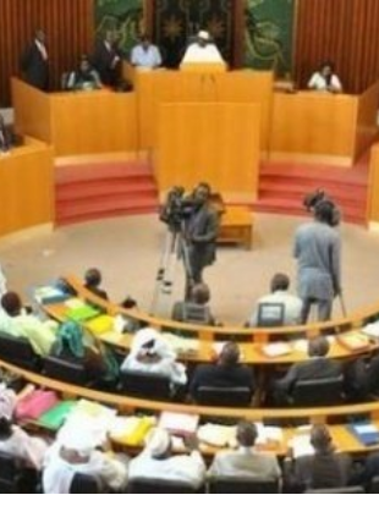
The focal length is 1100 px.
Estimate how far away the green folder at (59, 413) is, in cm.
747.7
